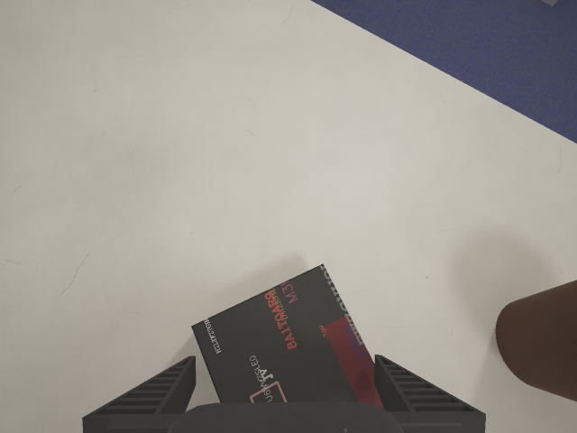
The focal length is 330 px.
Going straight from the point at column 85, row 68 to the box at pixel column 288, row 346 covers 218 mm.
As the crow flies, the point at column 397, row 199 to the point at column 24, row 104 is 243 mm.
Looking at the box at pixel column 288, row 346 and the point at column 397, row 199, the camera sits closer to the box at pixel column 288, row 346.
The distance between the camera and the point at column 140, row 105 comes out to 214 mm.
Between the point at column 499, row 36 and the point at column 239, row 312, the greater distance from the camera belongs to the point at column 499, row 36.
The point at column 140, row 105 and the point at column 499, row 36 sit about 1833 mm from each other.
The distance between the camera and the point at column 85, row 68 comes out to 217 mm.
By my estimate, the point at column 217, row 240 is 191 mm from the camera.
